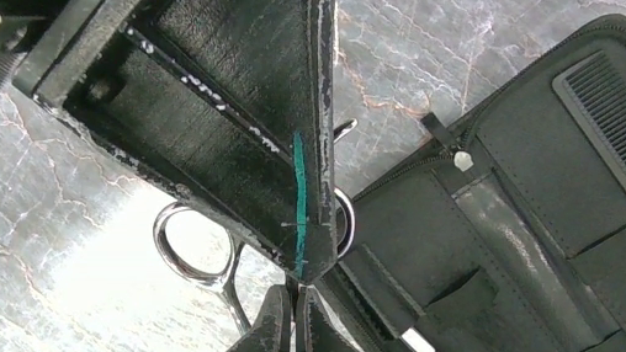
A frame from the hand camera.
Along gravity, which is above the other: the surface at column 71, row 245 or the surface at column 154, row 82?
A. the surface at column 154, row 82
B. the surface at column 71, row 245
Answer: A
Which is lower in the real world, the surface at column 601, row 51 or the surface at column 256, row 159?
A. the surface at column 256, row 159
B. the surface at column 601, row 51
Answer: B
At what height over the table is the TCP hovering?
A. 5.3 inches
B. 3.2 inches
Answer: A
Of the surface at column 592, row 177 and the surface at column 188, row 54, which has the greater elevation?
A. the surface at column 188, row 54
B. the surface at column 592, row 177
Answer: A
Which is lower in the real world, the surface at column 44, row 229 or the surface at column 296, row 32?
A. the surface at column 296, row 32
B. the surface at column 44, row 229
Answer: B
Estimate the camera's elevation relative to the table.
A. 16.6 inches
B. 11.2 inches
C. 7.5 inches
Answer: B
